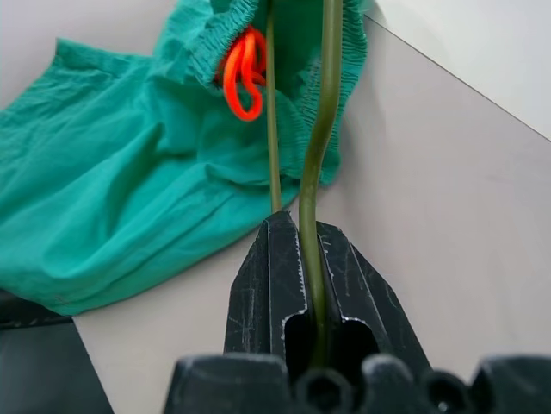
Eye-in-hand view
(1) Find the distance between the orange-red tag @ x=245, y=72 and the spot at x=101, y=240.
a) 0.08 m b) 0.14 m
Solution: b
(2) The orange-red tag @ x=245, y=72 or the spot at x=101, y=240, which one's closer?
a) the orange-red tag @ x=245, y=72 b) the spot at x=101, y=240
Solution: a
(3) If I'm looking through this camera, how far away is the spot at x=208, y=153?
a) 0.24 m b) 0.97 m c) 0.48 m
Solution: a
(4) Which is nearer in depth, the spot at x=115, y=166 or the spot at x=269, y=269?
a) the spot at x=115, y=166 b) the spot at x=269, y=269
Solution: b
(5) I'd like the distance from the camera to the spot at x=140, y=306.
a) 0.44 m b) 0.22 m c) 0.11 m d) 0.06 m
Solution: b
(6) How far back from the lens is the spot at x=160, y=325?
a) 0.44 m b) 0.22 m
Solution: b
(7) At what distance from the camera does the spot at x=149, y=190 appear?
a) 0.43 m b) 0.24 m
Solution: b
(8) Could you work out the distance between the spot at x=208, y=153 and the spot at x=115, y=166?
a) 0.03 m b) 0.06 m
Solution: b
